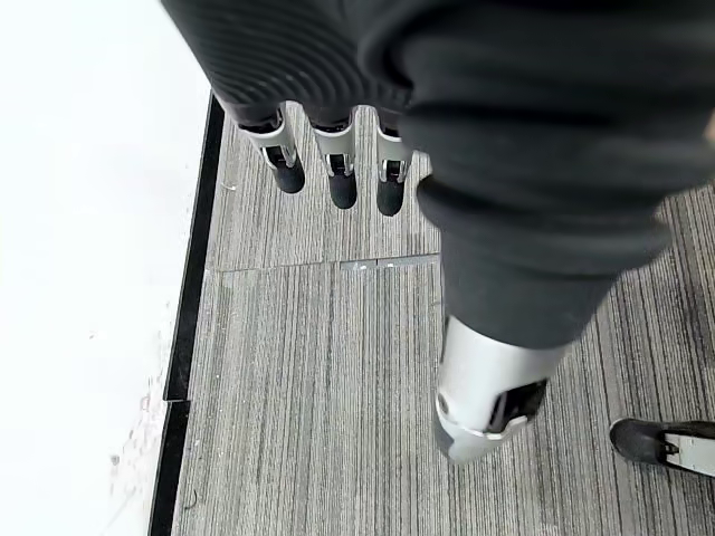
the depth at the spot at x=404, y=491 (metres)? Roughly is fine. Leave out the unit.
0.56
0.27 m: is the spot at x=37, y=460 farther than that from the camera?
Yes.
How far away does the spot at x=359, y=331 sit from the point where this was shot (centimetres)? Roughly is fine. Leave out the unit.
65
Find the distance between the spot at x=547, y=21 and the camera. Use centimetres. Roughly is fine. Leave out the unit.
5
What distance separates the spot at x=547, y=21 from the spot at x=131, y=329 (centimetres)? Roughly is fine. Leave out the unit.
77
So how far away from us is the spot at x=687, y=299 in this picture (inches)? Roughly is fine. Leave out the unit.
20
